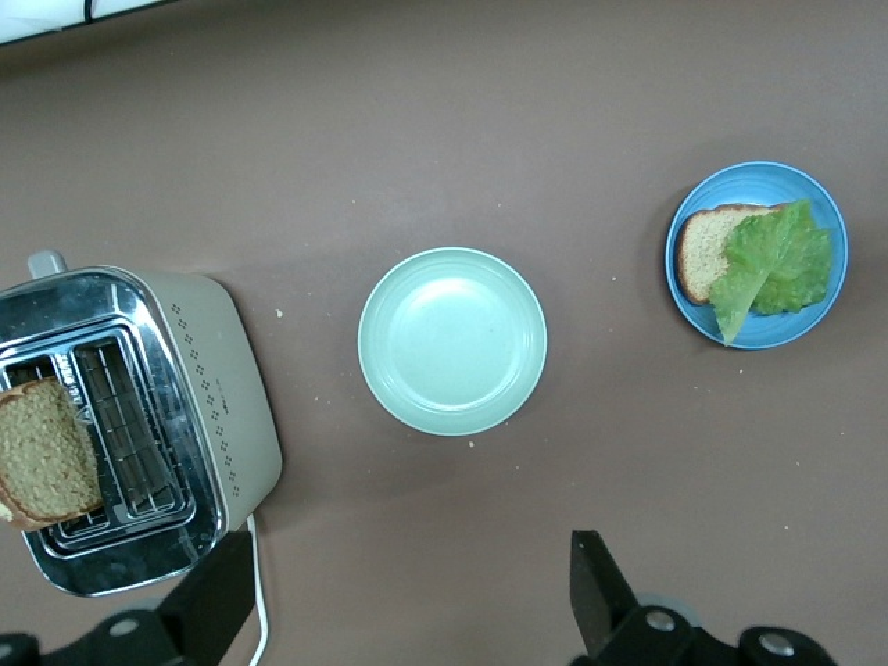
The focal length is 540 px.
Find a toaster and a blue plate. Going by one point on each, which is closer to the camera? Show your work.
Toaster: at (149, 354), depth: about 40.3 cm
Blue plate: at (766, 183), depth: about 57.7 cm
Depths: 40.3 < 57.7
Closer to the camera: toaster
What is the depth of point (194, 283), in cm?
50.8
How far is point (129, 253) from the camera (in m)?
0.576
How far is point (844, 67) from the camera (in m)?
0.579
